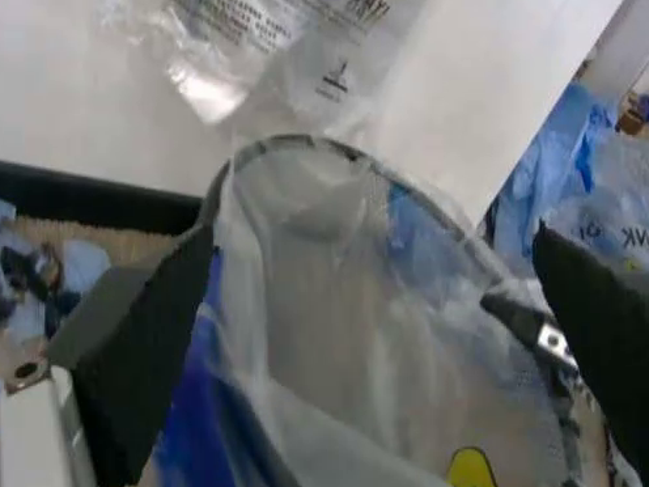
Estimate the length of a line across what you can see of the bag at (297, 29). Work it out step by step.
Physical size ≈ 29.9 cm
Edge pixels: (121, 29), (408, 29)
Size in pixels = 408 − 121 = 287 px
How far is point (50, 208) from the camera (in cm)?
47.0
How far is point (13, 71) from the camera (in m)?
0.39
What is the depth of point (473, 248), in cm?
31.1
